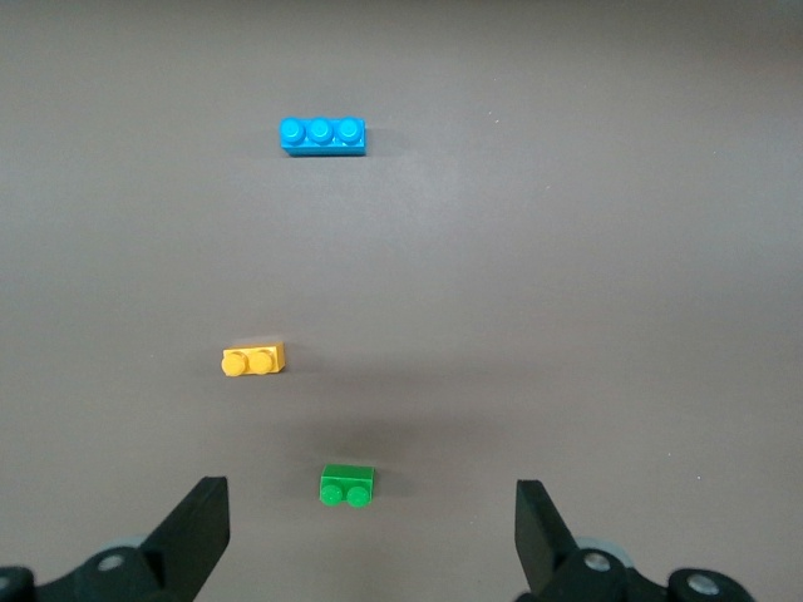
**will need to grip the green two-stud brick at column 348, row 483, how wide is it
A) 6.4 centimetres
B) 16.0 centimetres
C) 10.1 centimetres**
A

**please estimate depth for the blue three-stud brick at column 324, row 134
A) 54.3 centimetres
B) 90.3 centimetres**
A

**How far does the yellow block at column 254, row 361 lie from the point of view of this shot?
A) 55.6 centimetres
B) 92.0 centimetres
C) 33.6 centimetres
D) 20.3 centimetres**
A

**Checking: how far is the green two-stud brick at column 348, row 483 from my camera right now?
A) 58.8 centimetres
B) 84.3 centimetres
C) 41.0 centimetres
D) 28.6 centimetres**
A

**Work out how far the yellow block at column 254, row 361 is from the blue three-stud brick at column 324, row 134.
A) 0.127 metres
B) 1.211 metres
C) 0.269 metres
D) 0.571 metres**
C

